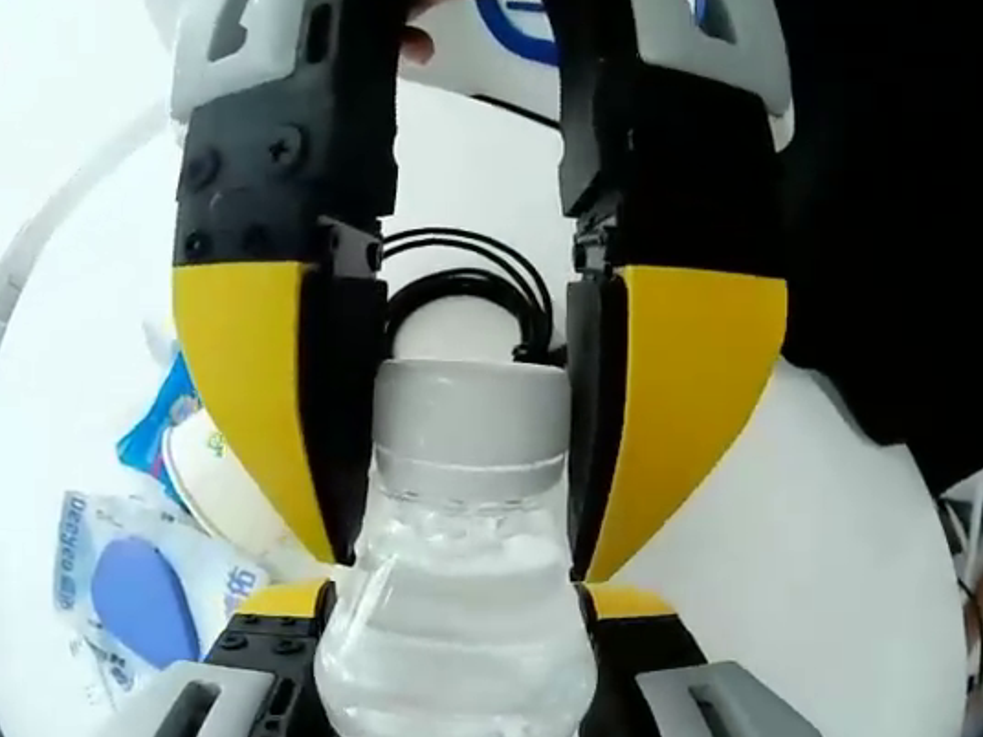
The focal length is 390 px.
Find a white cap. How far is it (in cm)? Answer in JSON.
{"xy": [464, 429], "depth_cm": 6.1}
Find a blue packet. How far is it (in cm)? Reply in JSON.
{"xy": [138, 450], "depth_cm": 16.2}
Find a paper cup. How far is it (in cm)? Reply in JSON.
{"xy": [217, 486], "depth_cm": 12.2}
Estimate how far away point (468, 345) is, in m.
0.213
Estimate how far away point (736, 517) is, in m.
0.152
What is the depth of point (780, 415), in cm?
16.7
